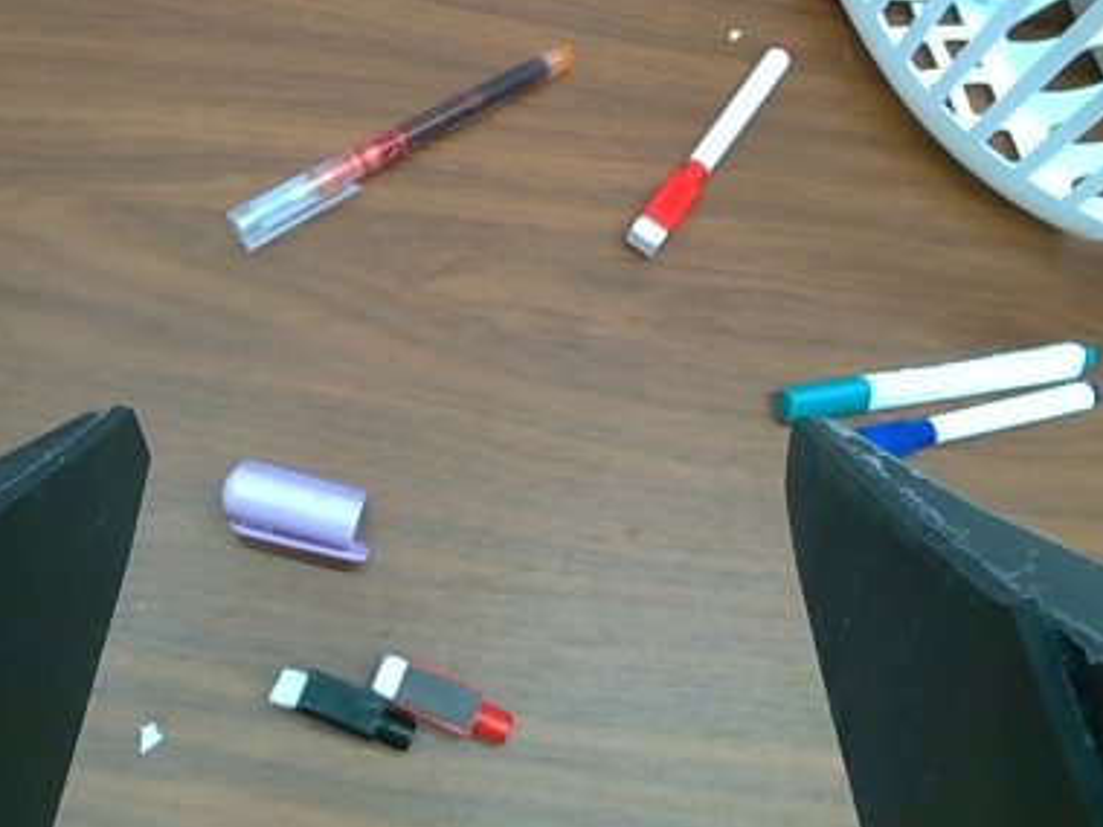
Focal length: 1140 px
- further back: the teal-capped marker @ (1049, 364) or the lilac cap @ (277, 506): the teal-capped marker
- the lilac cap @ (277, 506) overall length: 1.6 in
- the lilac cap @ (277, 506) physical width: 0.8 in
